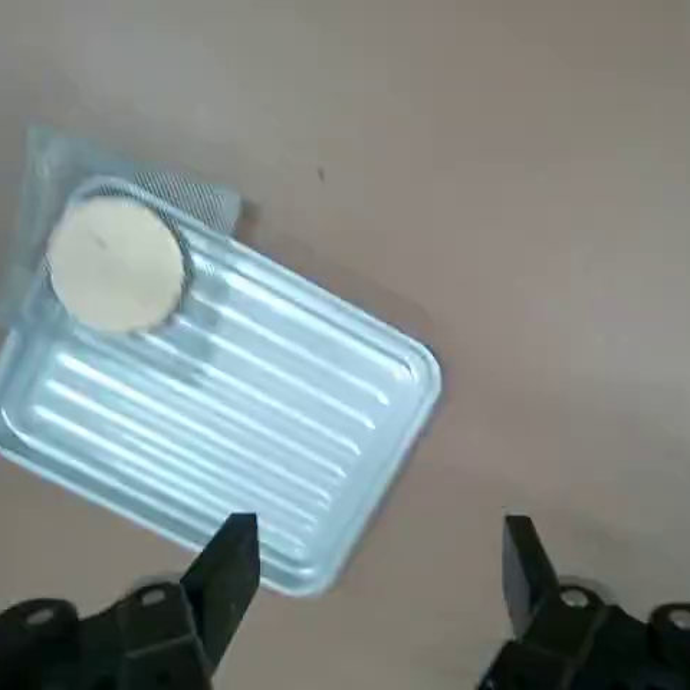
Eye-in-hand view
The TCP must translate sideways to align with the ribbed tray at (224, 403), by 12.0 cm to the left.
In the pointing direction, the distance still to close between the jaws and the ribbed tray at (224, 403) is 21.5 cm.
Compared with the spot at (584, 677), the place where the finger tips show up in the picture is higher.
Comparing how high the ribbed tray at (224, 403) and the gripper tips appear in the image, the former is higher.
